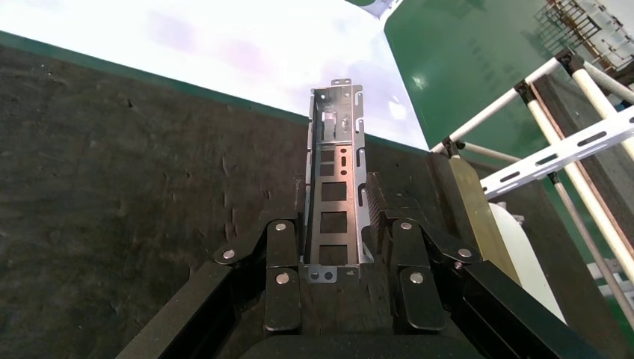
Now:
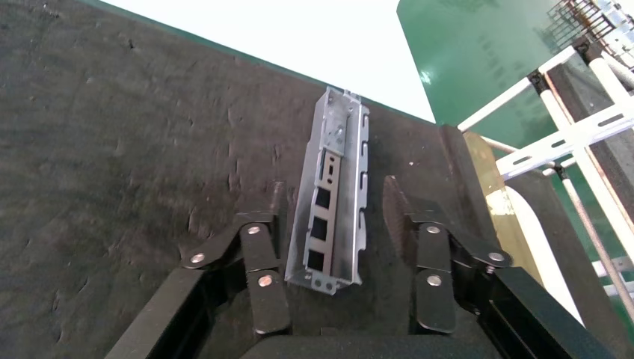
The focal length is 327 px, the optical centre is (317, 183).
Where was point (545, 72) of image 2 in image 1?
[531, 83]
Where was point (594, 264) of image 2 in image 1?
[589, 266]
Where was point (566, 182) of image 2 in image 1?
[558, 185]
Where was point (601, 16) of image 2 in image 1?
[586, 17]
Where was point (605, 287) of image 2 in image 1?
[600, 288]
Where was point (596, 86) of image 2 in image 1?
[580, 94]
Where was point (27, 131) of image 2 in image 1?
[37, 200]
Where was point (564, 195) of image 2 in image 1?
[557, 199]
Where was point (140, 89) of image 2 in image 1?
[139, 147]
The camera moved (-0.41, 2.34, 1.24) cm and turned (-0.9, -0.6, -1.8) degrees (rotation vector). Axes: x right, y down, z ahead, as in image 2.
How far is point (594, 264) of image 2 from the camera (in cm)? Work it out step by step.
Same point in image 1: (589, 266)
Lens distortion: small
With the camera's turn undone = (589, 266) rotated by (0.9, 0.6, 1.8) degrees = (591, 270)
Parallax in y = 270 − 264 = 6 px, too small to triangulate
Depth by eye ≈ 124.6 cm
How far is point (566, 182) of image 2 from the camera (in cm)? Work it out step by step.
Same point in image 1: (558, 185)
Lens distortion: small
With the camera's turn undone = (558, 185) rotated by (0.9, 0.6, 1.8) degrees = (563, 188)
Parallax in y = 188 − 182 = 6 px, too small to triangulate
Depth by eye ≈ 132.3 cm
